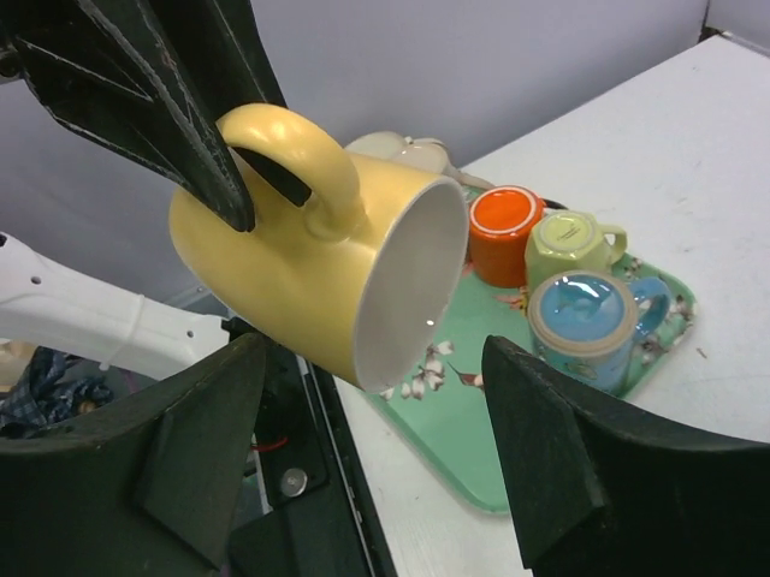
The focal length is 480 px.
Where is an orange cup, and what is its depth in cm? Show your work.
Position in the image: (504, 227)
Edge pixels: (488, 283), (513, 186)
Apparent size = sqrt((513 - 488)^2 + (283 - 186)^2) = 100 px
Physical size: about 11.1 cm
Distance = focal length * physical size / apparent size = 480 * 11.1 / 100 = 53.3 cm
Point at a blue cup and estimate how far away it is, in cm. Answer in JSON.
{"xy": [588, 315], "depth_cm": 36.9}
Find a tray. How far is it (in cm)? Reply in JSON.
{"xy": [475, 426], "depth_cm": 46.5}
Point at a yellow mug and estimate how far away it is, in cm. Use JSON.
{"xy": [302, 283], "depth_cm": 14.2}
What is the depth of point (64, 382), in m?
0.56
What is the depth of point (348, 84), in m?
0.61
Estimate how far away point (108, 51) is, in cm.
12.5
